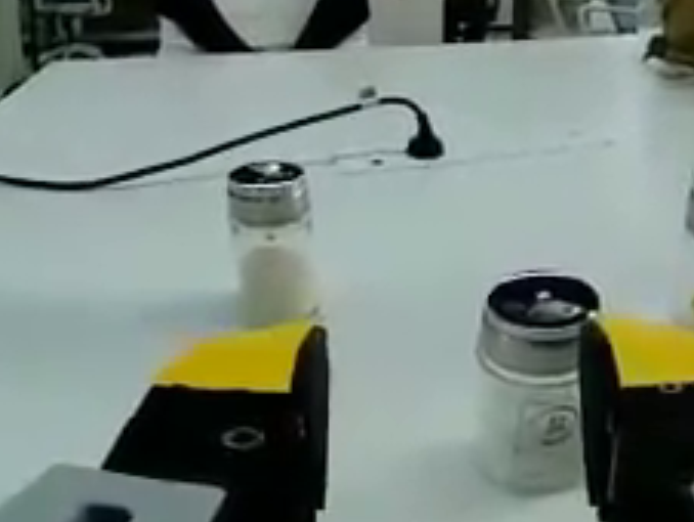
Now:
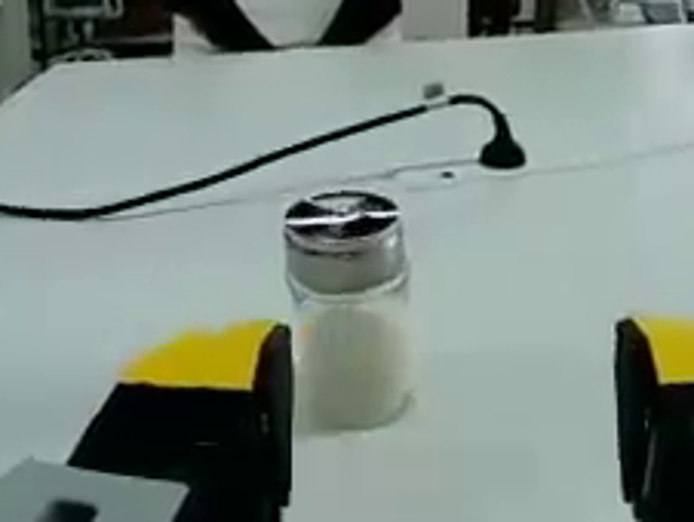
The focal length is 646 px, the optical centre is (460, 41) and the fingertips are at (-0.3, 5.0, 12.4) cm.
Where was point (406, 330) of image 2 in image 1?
[313, 263]
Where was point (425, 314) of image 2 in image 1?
[344, 270]
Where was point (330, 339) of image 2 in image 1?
[251, 281]
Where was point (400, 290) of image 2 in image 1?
[306, 233]
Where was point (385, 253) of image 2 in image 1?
[294, 202]
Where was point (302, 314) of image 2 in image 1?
[234, 260]
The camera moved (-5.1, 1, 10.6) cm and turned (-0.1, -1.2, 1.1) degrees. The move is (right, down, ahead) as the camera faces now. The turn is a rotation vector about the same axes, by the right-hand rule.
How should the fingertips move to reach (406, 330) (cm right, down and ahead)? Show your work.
In image 1: (313, 263)
Lens distortion: too large to triangulate
Depth ≈ 22.9 cm
Right of the camera ≈ -2.1 cm
Down from the camera ≈ 11.0 cm
Offset = (right, down, depth) - fingertips = (-2.1, 11.0, 22.9) - (-0.3, 5.0, 12.4) = (-1.8, 6.0, 10.5) cm
Would the fingertips close on that exact spot? no
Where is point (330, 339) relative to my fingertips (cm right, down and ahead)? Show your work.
In image 1: (251, 281)
Lens distortion: noticeable, but triangulation still works here
Corrected for the turn = (251, 281) rotated by (0.1, 1.2, -1.1) degrees = (271, 282)
Disparity in x = 271 - 330 = -59 px
Pixels from centre = 271 - 460 = -189 px
Depth = (focal length · move right - pixels from centre · move ahead) / disparity = (646 · (-5.1) - (-189) · 10.6) / (-59) = (-3294.6 - (-2003.4)) / (-59) = -1291.2 / (-59) = 21.9 cm
Right of the camera ≈ -4.9 cm
Down from the camera ≈ 11.1 cm
Offset = (right, down, depth) - fingertips = (-4.9, 11.1, 21.9) - (-0.3, 5.0, 12.4) = (-4.6, 6.1, 9.5) cm
Would the fingertips close on that exact spot? no
